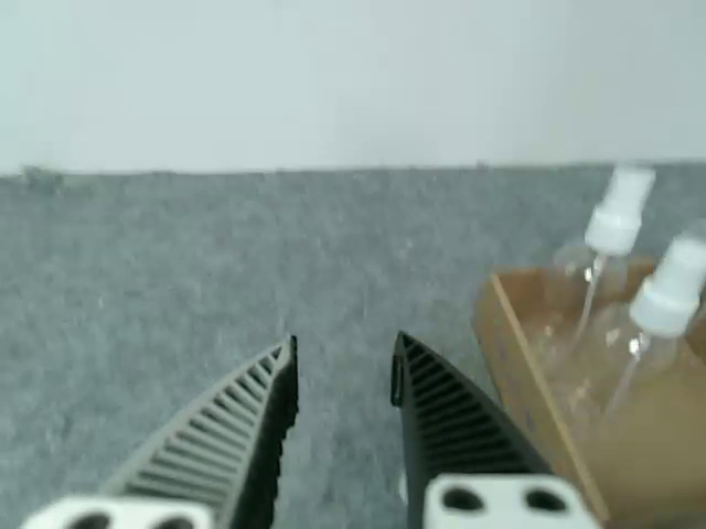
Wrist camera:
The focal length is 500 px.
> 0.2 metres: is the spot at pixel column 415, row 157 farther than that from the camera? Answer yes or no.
Yes.
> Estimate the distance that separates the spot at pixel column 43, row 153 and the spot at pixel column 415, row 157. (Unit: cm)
30.8 centimetres.
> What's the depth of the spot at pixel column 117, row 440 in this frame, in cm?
26.2 centimetres.
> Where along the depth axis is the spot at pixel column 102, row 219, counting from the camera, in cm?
35.9 centimetres.
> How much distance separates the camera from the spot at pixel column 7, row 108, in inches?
15.0 inches.
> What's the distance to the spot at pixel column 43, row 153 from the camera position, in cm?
40.4 centimetres.
